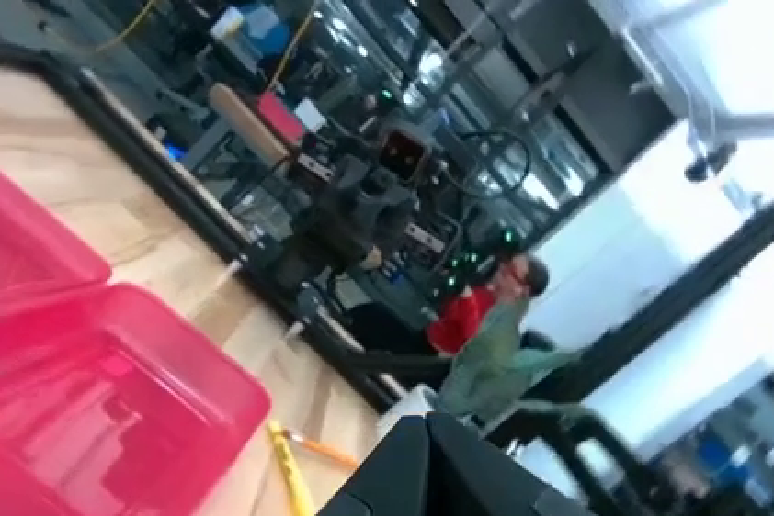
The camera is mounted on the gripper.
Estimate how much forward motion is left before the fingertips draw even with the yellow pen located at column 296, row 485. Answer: 307 mm or so.
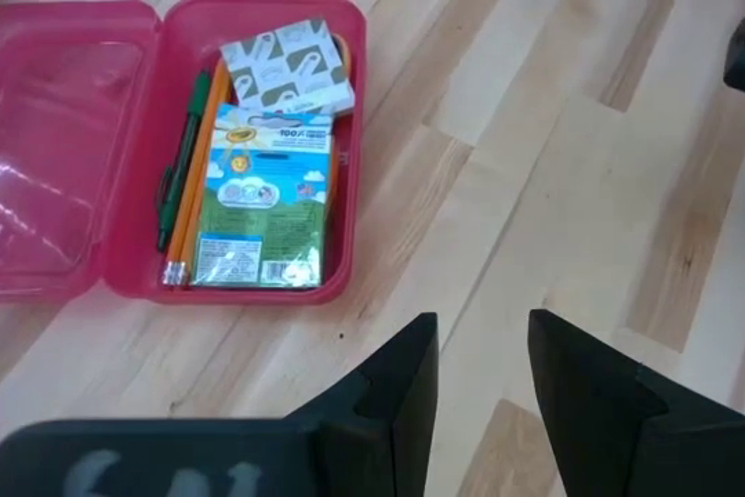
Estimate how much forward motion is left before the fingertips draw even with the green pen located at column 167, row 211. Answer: 176 mm or so.
